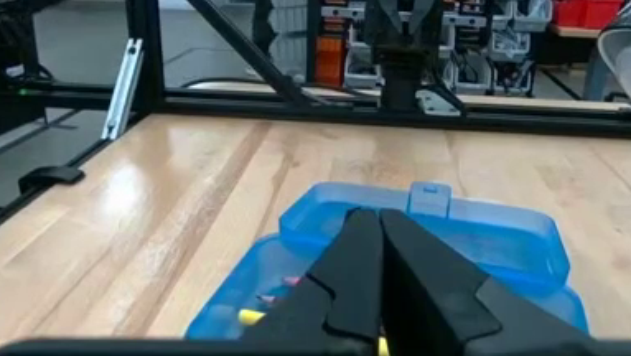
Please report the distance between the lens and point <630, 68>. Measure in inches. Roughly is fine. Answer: That's 11 inches.
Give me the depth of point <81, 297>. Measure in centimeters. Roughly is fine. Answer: 39 centimeters.
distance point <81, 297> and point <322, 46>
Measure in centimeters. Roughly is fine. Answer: Just about 240 centimeters.
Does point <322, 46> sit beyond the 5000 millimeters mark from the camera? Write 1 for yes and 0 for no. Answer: 0
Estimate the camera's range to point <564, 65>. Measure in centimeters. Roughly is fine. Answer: That's 236 centimeters.
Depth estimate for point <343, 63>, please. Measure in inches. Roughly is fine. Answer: Around 105 inches.
